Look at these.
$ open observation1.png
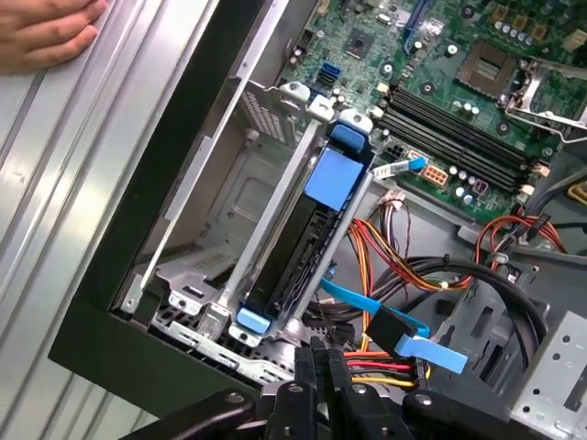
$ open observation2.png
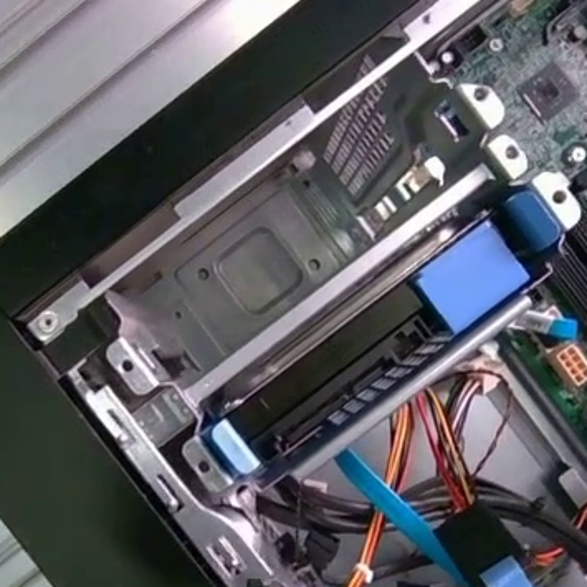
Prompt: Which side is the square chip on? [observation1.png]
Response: right

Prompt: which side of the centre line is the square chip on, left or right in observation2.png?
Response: right

